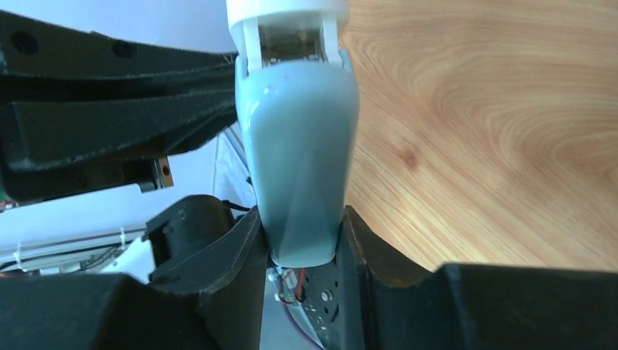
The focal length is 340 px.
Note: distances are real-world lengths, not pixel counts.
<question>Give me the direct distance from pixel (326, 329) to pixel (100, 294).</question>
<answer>approx 34.9 cm</answer>
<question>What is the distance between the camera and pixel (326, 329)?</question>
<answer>Maybe 35.0 cm.</answer>
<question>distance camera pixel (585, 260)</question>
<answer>It's 15.9 cm away.</answer>
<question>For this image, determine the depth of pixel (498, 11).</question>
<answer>The depth is 17.9 cm.</answer>
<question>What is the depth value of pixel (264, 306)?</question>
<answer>Somewhere near 46.7 cm.</answer>
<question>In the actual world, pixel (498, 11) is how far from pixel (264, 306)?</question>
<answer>They're about 42.4 cm apart.</answer>
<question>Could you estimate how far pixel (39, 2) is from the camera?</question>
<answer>About 40.4 cm from the camera.</answer>
